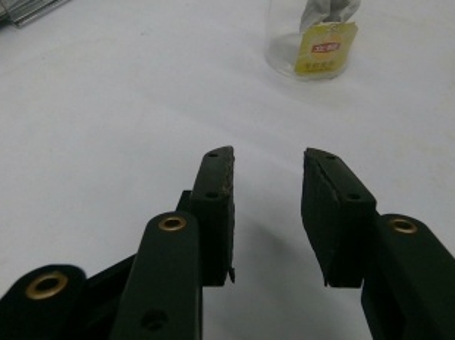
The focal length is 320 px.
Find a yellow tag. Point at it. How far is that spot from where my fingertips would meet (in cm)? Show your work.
Where the fingertips would meet: at (268, 182), depth ≈ 11.2 cm
Yellow tag: at (329, 37), depth ≈ 15.3 cm
Forward = object depth - fingertip depth = 15.3 - 11.2 = 4.1 cm
Right of the fingertips ≈ 3.3 cm
Down from the fingertips ≈ -6.8 cm
Total distance = sqrt(forward^2 + right^2 + down^2) = sqrt(4.1^2 + 3.3^2 + (-6.8)^2) = 8.6 cm
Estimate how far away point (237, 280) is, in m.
0.11
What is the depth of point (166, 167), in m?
0.14
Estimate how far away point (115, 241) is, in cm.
12.0
